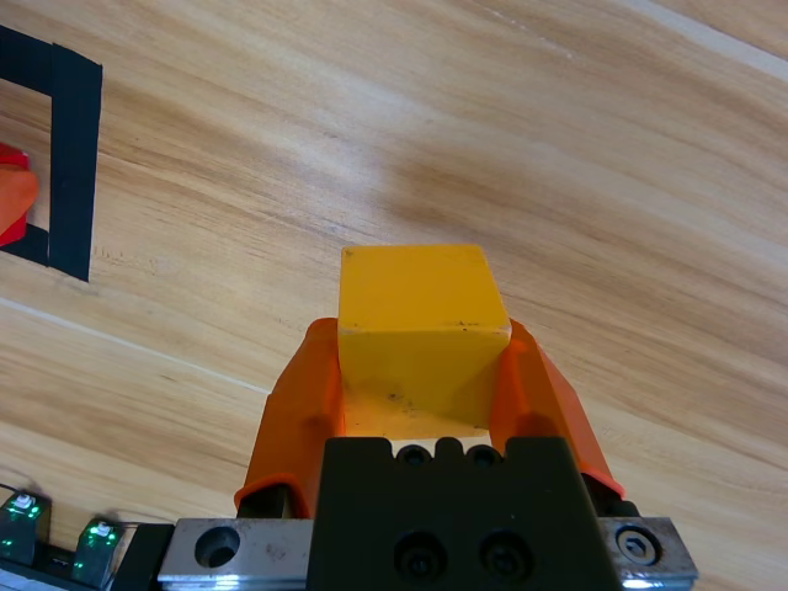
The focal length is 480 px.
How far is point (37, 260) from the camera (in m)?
0.233
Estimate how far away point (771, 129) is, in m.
0.178
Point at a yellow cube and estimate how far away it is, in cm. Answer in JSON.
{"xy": [425, 329], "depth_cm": 11.7}
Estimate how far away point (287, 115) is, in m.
0.191
